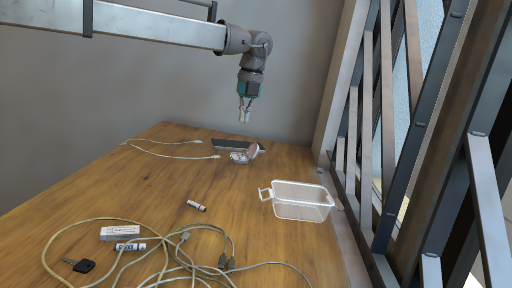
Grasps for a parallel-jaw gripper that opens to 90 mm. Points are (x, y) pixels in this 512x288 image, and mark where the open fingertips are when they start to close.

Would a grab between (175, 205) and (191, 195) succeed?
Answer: No

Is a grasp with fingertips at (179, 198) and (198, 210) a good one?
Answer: No

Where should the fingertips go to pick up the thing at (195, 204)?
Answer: [[183, 202], [208, 213]]

